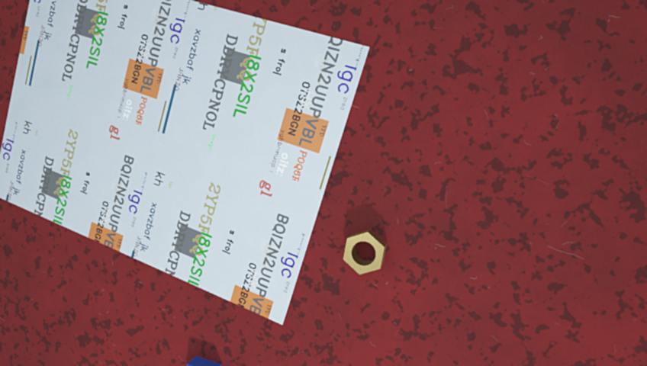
Q: Give me the depth of the spot at pixel (367, 12).
A: 29.3 centimetres
Q: Depth of the nut located at (356, 260) from the viewer?
A: 29.6 centimetres
Q: the depth at the spot at pixel (359, 94)?
A: 29.8 centimetres
Q: If you measured straight from the nut located at (356, 260) to the spot at pixel (367, 12) with a ruler, what would you get?
A: 16.8 centimetres
Q: From the camera's point of view, which is nearer: the spot at pixel (104, 282) or the spot at pixel (574, 48)?
A: The spot at pixel (574, 48)
Q: Please estimate how far the spot at pixel (359, 94) lies from the spot at pixel (104, 282).
A: 26.5 centimetres
Q: Please report the distance between the lens and the spot at pixel (240, 245).
A: 33.0 centimetres
